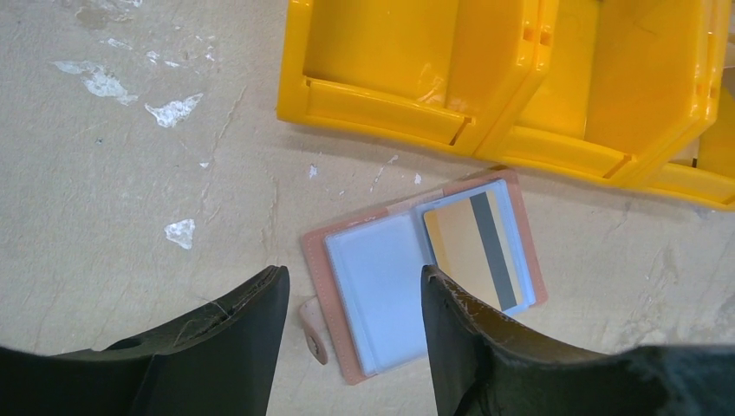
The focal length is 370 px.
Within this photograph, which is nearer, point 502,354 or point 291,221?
point 502,354

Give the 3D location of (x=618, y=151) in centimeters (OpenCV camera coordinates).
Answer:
(17.0, -4.2, 25.6)

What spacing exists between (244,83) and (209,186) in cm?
6.5

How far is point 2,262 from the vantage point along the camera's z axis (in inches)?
7.58

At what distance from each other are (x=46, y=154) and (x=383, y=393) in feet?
0.800

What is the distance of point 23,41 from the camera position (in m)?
0.194

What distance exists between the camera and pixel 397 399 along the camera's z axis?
0.831ft

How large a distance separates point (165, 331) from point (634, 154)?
0.921ft

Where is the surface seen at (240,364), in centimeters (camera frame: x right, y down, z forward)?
(-3.3, 3.8, 9.3)

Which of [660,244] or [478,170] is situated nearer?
[478,170]

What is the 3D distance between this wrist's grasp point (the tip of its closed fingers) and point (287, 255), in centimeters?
9.5

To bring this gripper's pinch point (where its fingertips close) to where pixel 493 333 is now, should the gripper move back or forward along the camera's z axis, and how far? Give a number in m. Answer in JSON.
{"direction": "back", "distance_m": 0.068}

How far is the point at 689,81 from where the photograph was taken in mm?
217

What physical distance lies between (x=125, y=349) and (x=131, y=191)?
17.3 centimetres

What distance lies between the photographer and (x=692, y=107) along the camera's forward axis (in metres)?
0.216

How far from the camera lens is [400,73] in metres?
0.248

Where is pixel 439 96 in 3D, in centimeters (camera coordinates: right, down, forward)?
(4.6, -7.9, 25.5)

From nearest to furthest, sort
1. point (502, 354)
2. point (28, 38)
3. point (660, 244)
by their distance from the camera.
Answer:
point (502, 354) < point (28, 38) < point (660, 244)

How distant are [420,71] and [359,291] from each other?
0.498ft

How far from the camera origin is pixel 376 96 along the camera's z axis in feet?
0.655

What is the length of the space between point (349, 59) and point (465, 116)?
3.32 inches

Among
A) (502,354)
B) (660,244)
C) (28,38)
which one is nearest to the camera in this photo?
(502,354)

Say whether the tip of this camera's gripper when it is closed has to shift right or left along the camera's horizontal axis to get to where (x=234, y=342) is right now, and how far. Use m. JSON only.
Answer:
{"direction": "left", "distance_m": 0.026}

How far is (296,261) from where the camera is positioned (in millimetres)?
233

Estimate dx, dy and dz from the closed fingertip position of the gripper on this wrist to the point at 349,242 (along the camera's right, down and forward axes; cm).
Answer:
(-0.7, -0.6, 8.5)

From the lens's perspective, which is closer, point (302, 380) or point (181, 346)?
point (181, 346)

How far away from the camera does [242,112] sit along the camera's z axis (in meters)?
0.223
